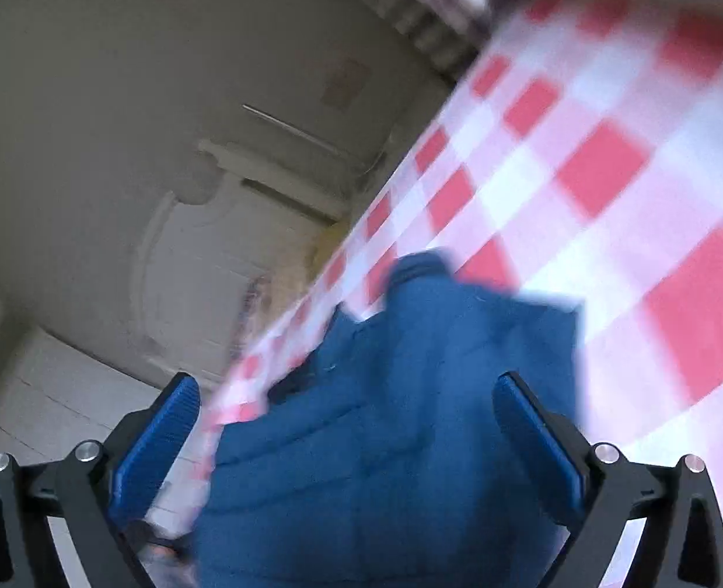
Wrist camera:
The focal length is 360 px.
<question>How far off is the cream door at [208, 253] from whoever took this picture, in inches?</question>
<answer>53.3 in.</answer>
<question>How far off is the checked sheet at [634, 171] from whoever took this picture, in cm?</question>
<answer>15.3 cm.</answer>
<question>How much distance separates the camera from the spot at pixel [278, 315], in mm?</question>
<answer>1131 mm.</answer>
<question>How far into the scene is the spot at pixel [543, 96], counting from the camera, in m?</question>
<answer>0.241 m.</answer>
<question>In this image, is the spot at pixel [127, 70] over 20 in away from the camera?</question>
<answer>Yep.</answer>
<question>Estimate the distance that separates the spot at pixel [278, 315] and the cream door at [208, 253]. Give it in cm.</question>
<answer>47.4 cm.</answer>
